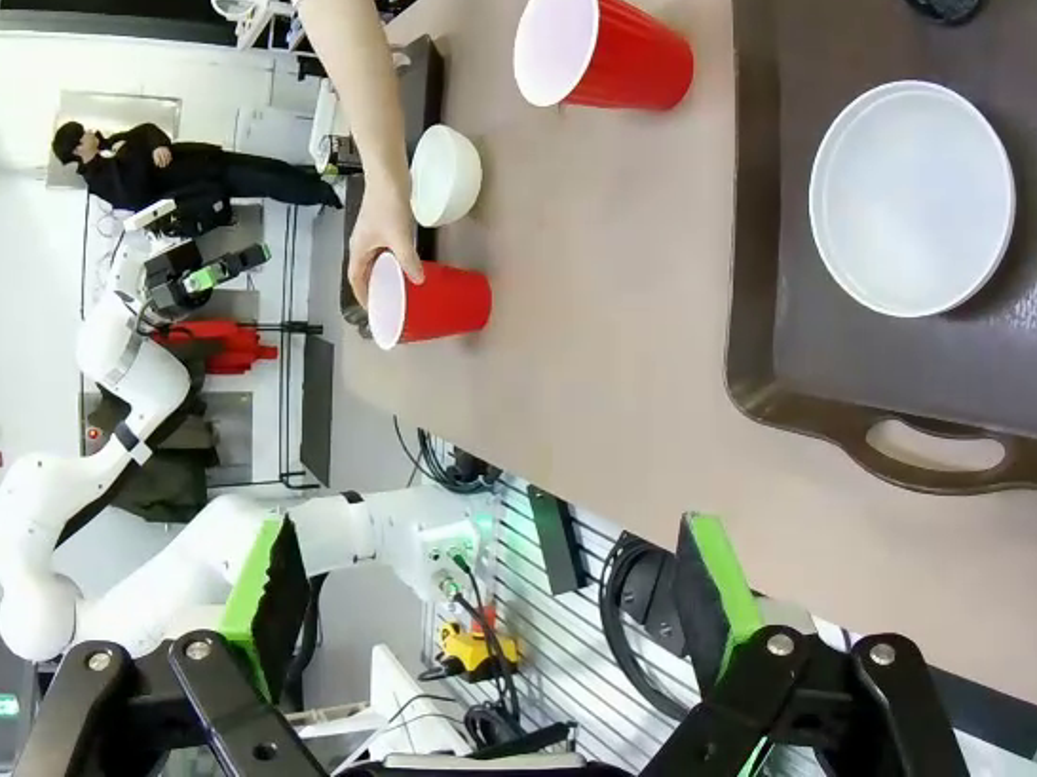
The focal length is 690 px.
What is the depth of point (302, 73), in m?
3.829
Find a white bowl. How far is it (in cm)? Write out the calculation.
Position in the image: (445, 168)
Edges: (446, 126), (446, 223)
Size in pixels = 223 - 126 = 97 px
True size ≈ 10.4 cm
Depth = focal length * true size / size in pixels = 690 * 10.4 / 97 = 74.0 cm
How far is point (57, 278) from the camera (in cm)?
360.0
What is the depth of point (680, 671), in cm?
64.9
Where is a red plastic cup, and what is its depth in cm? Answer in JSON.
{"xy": [589, 50], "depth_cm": 40.7}
